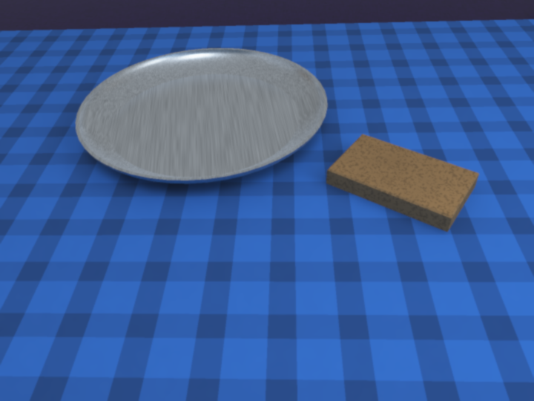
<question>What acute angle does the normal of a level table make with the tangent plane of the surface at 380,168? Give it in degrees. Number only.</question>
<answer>90</answer>
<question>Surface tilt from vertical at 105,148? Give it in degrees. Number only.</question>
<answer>62</answer>
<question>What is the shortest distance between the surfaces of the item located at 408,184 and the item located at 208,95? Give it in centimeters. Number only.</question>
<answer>2</answer>
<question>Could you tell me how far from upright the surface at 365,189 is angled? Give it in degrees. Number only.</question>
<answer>1</answer>
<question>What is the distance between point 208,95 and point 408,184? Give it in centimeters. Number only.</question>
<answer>15</answer>
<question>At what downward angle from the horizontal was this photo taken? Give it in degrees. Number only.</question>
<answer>42</answer>
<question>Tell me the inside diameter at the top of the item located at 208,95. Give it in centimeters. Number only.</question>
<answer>15</answer>
